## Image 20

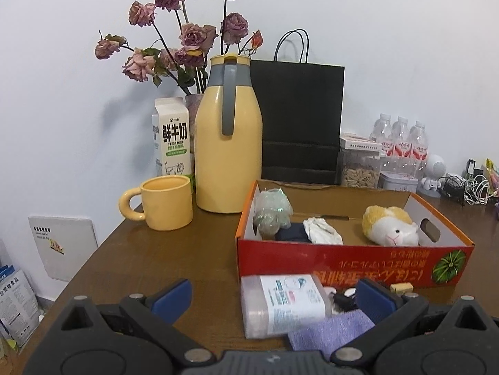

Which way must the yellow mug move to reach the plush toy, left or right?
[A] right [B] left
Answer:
A
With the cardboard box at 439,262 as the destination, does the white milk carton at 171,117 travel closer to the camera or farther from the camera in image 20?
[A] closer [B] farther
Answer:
A
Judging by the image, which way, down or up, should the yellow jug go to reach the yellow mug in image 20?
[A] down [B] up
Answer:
A
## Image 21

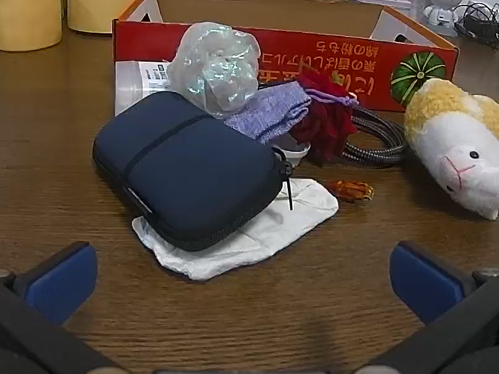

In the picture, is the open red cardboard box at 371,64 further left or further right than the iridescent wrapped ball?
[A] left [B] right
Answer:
B
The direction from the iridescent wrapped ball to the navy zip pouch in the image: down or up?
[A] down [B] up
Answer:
A
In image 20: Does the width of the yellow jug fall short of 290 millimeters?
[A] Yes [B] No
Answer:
A
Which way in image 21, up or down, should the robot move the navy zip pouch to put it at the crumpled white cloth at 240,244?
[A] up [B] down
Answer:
B
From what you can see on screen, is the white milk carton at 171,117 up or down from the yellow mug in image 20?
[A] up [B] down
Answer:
A
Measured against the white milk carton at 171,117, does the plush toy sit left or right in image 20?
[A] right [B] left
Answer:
A
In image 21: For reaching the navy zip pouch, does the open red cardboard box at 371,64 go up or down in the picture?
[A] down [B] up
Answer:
A
